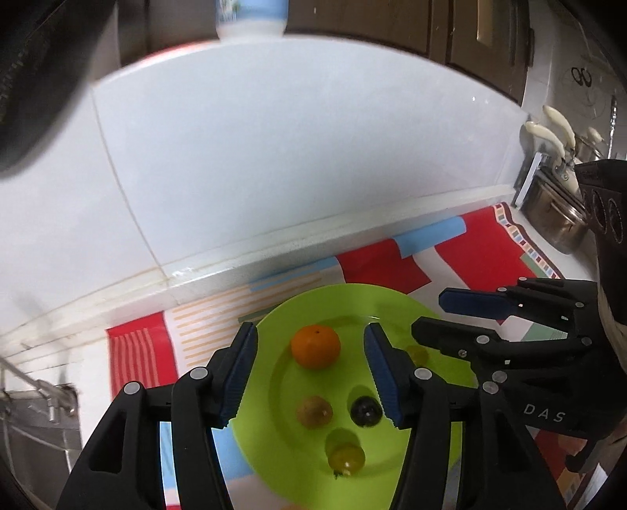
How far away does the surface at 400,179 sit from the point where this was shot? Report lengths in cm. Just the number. 26.3
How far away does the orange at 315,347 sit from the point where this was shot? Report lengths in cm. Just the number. 18.5
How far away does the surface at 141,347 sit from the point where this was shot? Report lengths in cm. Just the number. 19.8
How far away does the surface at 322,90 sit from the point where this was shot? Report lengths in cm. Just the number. 15.6
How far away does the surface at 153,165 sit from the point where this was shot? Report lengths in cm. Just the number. 14.3
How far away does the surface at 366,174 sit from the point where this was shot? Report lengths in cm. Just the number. 23.9
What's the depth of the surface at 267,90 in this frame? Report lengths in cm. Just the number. 14.2
